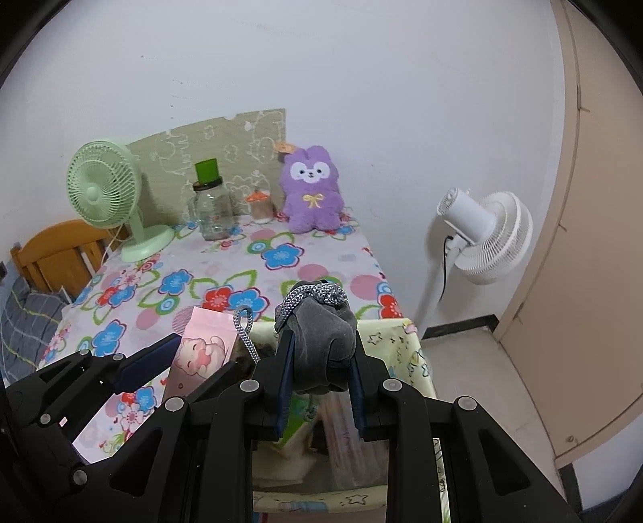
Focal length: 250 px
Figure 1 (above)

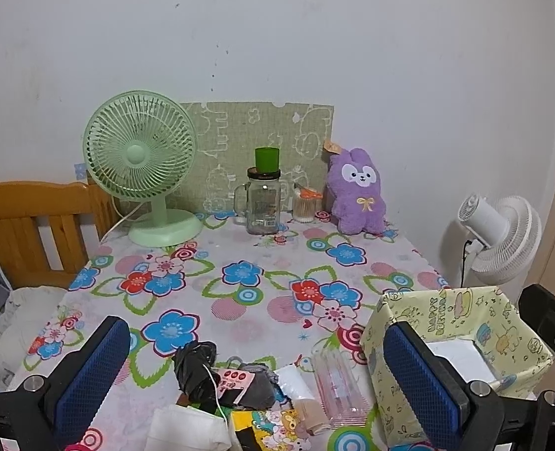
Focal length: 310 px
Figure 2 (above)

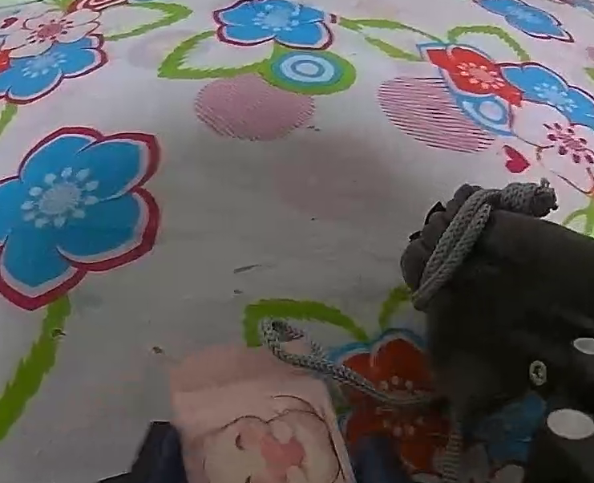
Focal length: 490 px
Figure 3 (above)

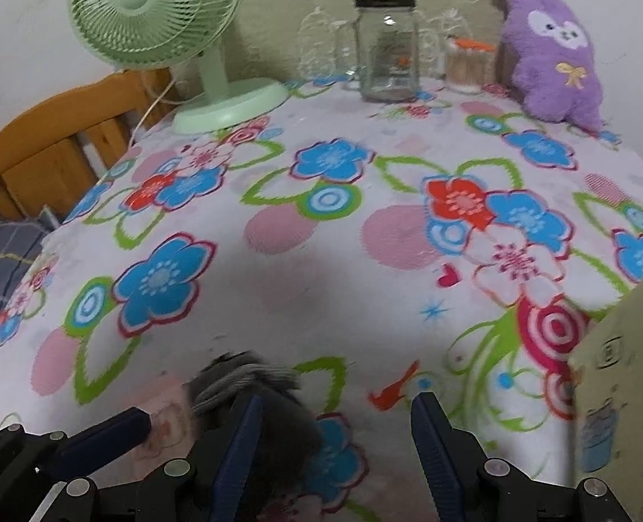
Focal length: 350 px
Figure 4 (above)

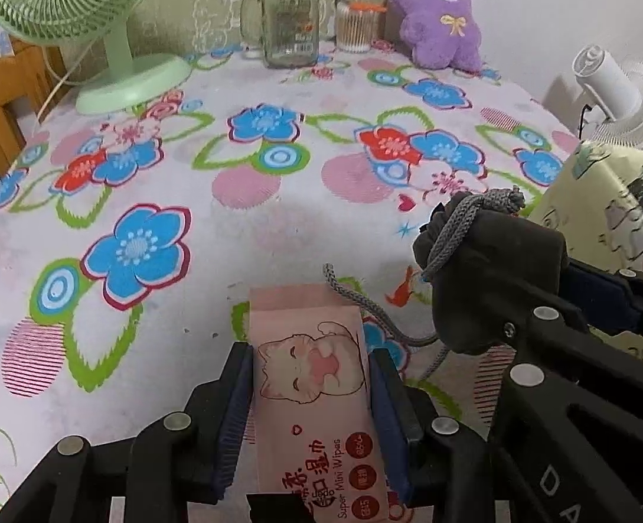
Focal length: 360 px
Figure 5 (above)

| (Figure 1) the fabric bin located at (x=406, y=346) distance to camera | 20.0cm |
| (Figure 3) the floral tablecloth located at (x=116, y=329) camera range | 14.0cm |
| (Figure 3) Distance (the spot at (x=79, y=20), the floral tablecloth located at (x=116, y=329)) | 24.8cm |
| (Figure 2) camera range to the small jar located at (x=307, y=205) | 72.8cm |
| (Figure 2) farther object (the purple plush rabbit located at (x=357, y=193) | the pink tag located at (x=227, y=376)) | The purple plush rabbit |
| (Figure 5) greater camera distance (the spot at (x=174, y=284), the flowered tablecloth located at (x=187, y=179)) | The flowered tablecloth located at (x=187, y=179) |
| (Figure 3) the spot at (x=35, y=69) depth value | 24.1cm |
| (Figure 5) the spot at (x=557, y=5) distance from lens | 50.1cm |
